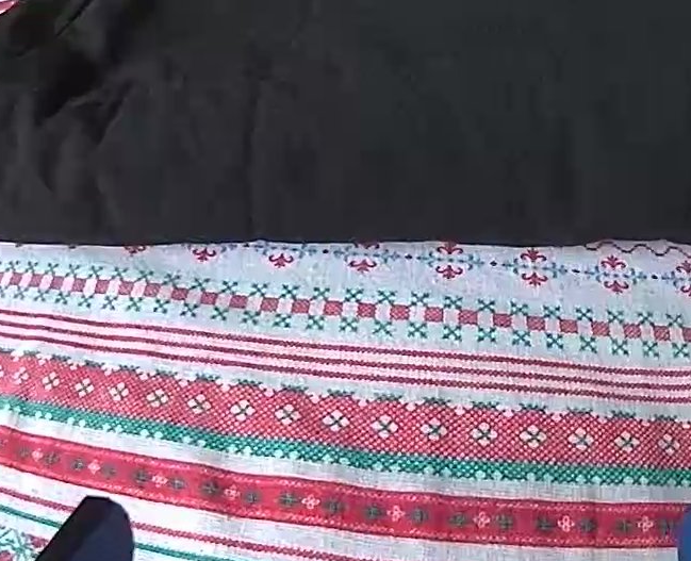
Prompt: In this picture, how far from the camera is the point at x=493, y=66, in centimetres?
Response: 26.1 cm.

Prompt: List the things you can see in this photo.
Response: A black piece of fabric, a patterned cloth under it, and dark and blue gripper tips at the bottom edges.

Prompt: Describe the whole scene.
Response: A plain black piece of fabric covers the upper part of the view, lying on a white cloth with red, green and blue decorative bands. The bands include stripes, small flowers and cross-stitch-like motifs. Parts of what looks like a gripper show at the lower left and lower right edges.

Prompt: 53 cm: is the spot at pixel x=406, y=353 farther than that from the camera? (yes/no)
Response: No.

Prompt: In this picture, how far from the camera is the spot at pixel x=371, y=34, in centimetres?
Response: 28.1 cm.

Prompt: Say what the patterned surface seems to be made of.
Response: It seems to be made of woven fabric.

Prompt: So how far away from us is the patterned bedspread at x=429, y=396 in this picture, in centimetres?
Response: 21.3 cm.

